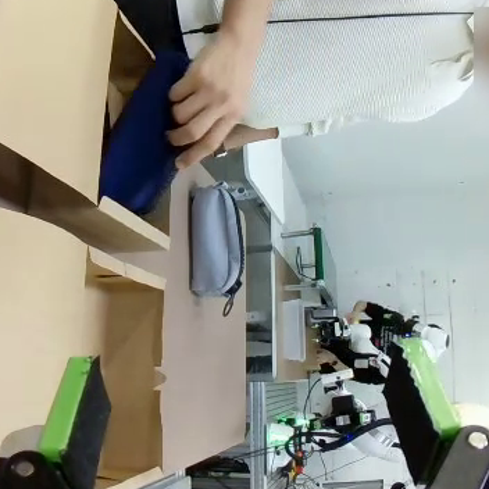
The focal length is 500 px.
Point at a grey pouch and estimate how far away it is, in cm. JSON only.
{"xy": [218, 238], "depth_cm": 95.2}
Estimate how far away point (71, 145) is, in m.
0.423
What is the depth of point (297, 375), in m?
2.325
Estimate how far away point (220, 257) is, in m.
0.947
